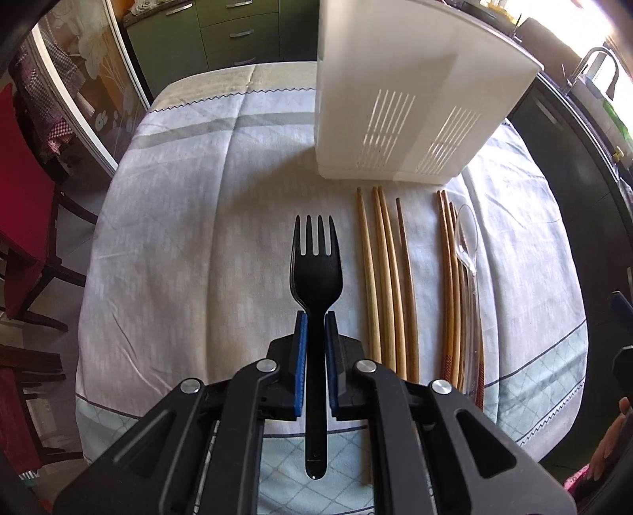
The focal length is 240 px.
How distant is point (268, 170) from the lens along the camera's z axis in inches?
7.92

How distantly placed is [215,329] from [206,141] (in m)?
0.184

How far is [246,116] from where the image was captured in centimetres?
22.6

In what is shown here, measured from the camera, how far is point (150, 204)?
18.6 centimetres

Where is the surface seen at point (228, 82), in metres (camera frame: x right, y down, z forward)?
(-0.118, -0.241, 0.253)

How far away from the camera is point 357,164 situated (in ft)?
0.590

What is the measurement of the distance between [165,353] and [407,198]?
9.27 inches

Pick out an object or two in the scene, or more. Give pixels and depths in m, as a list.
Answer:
- white holder (408, 99): 0.115 m
- black fork (315, 277): 0.121 m

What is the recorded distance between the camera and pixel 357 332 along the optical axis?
162mm

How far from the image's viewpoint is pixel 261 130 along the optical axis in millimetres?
219

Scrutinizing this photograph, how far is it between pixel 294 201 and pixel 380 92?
0.108 metres

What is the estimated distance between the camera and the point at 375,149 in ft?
0.531

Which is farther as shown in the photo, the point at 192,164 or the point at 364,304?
the point at 192,164

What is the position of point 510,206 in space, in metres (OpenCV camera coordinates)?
(0.229, -0.061, 0.212)

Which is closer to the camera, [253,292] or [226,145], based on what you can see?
[253,292]

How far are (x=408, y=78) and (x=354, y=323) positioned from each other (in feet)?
0.524

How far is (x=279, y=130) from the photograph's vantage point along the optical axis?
220mm

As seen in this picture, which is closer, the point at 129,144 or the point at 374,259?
the point at 374,259
